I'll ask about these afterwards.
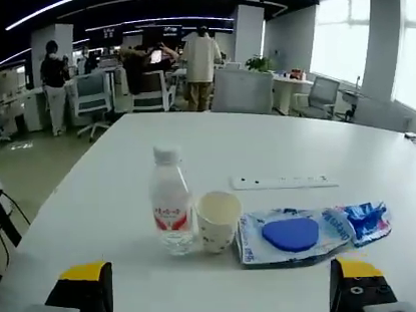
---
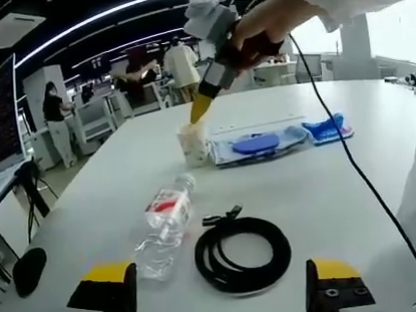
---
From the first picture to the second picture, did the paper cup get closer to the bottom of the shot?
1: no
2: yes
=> 1
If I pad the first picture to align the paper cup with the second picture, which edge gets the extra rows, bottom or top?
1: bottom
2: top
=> 1
